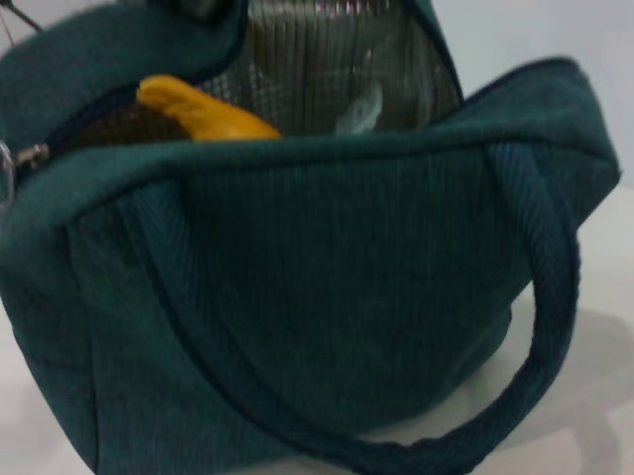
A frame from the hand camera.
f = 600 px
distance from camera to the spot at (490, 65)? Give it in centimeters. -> 53.3
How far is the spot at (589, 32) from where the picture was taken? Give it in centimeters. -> 45.0
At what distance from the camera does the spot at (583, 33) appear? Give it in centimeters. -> 45.4
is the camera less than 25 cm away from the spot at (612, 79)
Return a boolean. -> false
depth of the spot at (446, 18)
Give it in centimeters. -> 55.0
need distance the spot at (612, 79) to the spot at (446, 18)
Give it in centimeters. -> 16.6
